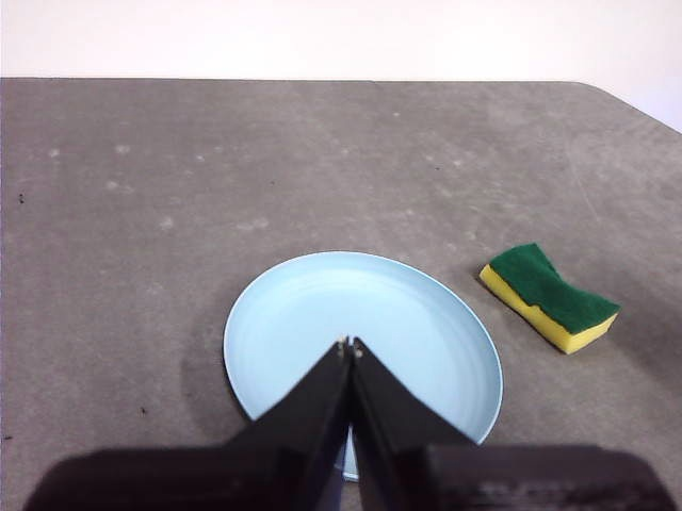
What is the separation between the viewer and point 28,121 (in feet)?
1.776

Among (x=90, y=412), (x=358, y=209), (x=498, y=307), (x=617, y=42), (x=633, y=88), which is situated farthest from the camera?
(x=633, y=88)

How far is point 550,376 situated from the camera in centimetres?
39.7

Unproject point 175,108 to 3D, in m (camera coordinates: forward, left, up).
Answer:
(0.634, 0.227, 0.194)

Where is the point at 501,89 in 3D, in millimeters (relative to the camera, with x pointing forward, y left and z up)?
(944, -295, 324)

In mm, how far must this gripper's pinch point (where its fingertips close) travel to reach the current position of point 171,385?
233

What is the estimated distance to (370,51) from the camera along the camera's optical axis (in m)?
0.808

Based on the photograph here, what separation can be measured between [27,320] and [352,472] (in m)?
0.249

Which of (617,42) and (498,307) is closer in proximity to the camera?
(498,307)

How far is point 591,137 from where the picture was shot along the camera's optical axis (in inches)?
32.95

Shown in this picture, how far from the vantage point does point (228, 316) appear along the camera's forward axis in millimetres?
380

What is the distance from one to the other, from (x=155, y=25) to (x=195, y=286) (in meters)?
0.435

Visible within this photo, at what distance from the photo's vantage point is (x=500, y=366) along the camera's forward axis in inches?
14.39

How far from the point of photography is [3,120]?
534mm

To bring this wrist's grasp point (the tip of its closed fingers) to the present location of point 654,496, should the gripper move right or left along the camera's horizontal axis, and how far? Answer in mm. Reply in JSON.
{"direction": "right", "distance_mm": 33}

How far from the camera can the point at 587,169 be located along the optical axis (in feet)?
2.393

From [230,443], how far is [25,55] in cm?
70.6

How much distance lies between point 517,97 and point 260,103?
511 millimetres

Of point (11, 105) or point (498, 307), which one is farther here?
point (11, 105)

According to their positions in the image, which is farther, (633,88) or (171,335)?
(633,88)

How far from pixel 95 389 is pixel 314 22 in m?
0.621

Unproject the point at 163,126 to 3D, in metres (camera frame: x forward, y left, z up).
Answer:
(0.591, 0.226, 0.159)

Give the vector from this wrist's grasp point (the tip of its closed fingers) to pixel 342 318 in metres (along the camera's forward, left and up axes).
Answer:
(0.262, 0.005, -0.024)

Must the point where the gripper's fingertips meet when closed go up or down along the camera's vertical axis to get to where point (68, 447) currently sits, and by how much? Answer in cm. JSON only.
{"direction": "down", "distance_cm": 8.4}

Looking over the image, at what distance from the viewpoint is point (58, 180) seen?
471 millimetres

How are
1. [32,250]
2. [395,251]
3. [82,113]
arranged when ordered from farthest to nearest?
[82,113]
[395,251]
[32,250]

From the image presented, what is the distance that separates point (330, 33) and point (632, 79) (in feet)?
2.575
